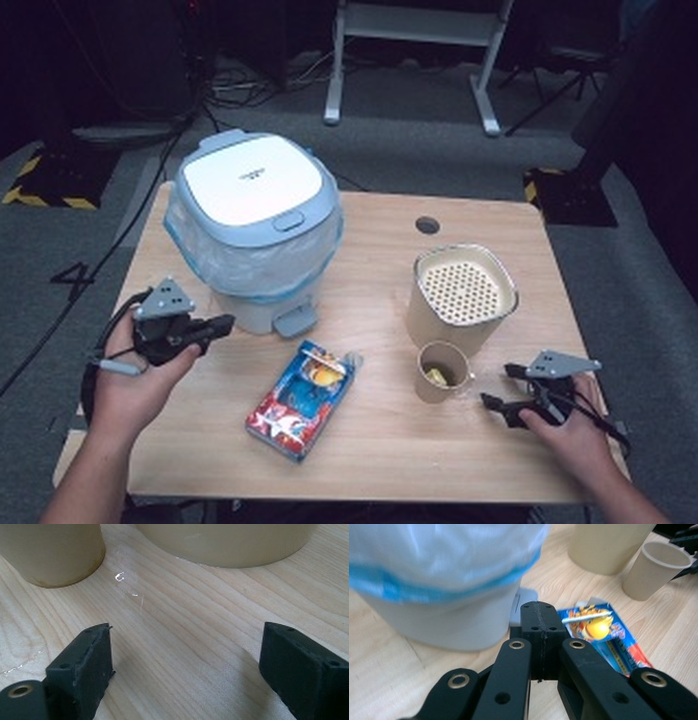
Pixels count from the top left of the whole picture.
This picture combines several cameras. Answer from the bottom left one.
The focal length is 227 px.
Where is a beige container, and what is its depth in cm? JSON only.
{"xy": [227, 527], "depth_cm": 11.4}
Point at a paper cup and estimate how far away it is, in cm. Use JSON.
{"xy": [34, 539], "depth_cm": 9.8}
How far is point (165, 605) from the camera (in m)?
0.123
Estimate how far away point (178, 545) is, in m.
0.134
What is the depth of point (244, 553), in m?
0.127
